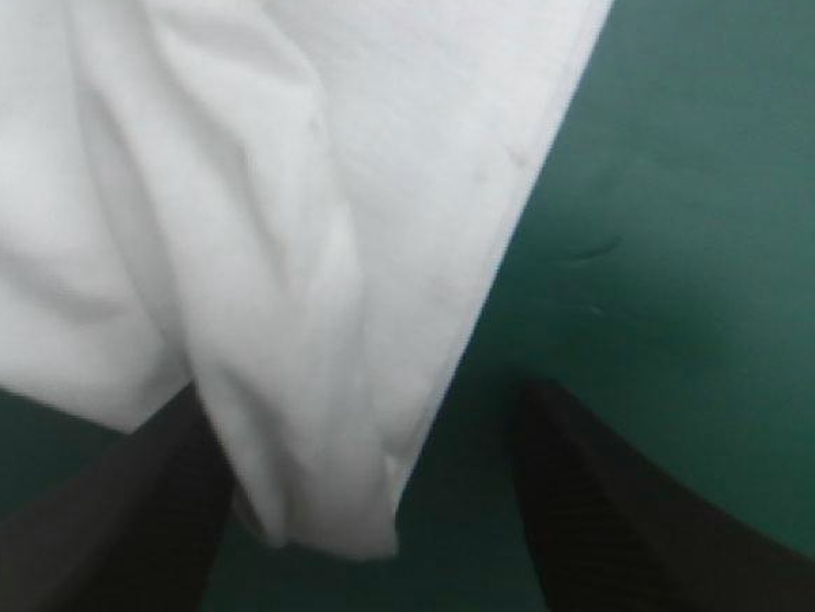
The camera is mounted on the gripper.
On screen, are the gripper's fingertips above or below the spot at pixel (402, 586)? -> above
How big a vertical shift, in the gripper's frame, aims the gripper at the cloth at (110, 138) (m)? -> up by 0.051
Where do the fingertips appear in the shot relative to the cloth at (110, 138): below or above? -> below
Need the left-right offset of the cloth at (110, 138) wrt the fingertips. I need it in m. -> left by 0.041
